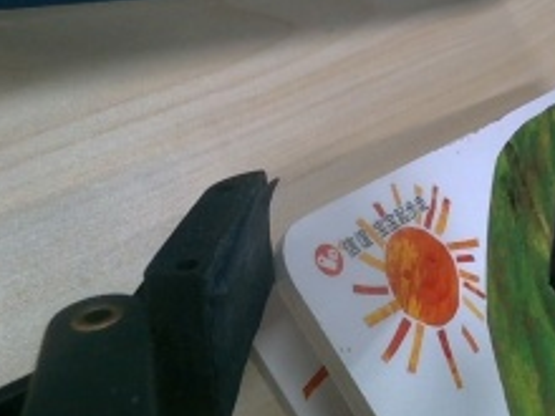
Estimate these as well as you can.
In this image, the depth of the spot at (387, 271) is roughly 0.115 m.
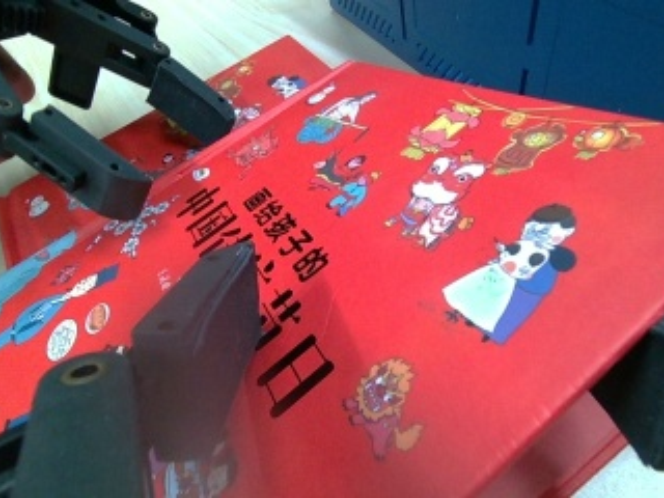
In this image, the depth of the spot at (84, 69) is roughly 0.211 m.
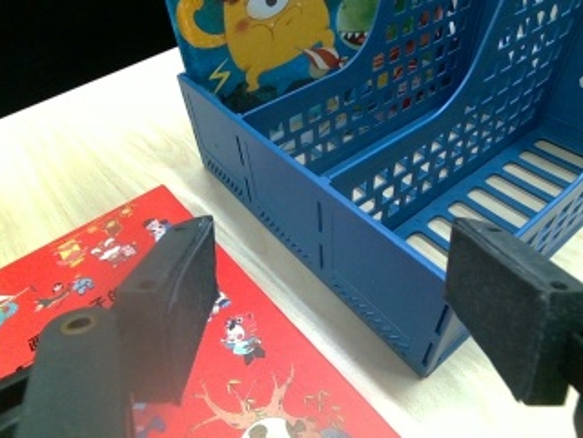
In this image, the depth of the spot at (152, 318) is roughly 0.069 m.
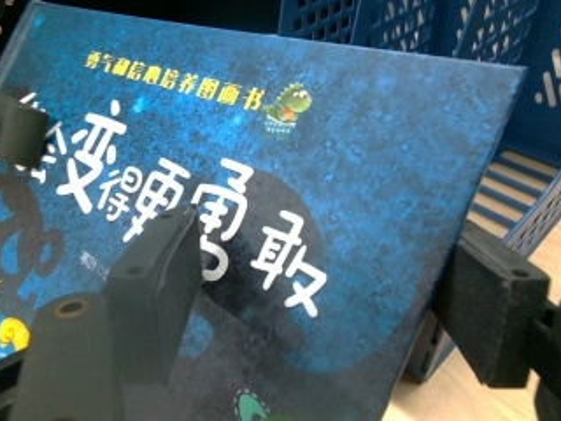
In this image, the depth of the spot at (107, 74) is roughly 0.164 m.
